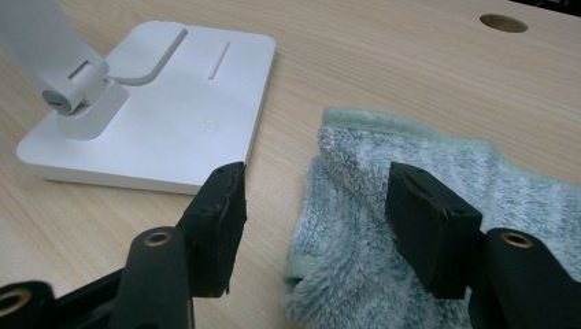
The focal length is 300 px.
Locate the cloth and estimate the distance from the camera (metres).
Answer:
(356, 165), 0.121 metres

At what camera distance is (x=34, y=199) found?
0.16 meters

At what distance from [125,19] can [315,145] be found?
25.7 centimetres

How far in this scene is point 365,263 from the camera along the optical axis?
0.358ft

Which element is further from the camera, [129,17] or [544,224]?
[129,17]

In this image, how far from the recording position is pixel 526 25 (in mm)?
336

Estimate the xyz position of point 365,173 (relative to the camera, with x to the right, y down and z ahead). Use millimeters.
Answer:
(29, 4, 114)

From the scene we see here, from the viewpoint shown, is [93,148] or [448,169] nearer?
[448,169]

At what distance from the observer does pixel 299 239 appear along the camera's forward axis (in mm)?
127

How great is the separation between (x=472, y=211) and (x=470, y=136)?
0.533 ft

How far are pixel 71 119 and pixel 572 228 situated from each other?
24.1cm

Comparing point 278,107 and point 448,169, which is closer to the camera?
point 448,169

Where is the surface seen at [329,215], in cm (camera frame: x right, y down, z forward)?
(1.8, 2.3, 13.4)

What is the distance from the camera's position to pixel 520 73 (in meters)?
0.26

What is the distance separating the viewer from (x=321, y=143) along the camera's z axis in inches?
5.19

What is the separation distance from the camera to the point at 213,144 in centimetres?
17.2

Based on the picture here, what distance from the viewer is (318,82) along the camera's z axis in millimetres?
240

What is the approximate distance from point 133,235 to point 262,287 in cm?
6.9
